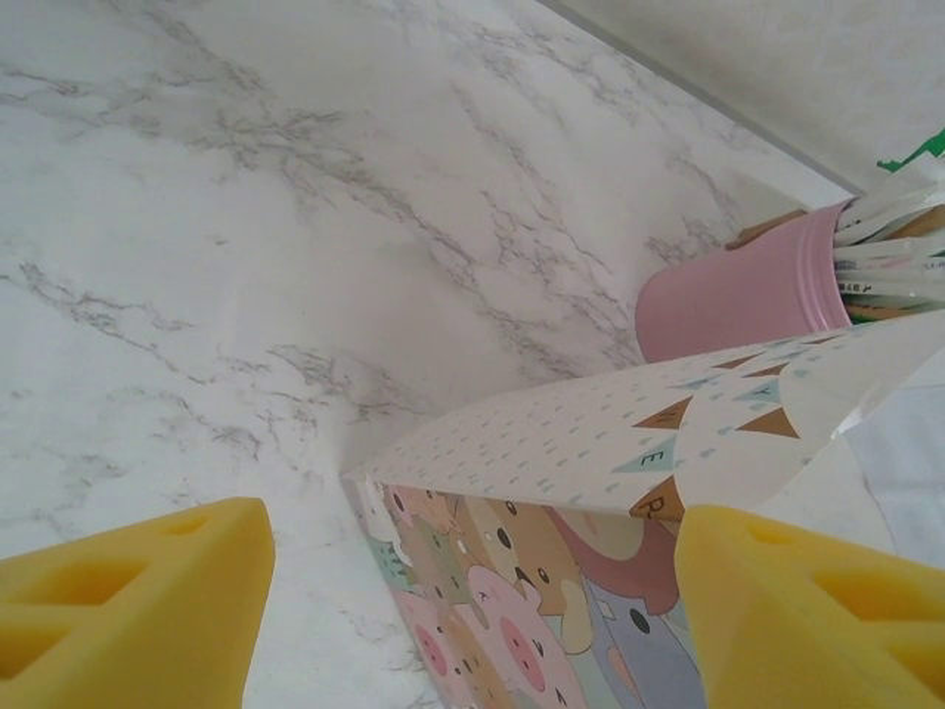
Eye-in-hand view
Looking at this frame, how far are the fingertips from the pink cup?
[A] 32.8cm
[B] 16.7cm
A
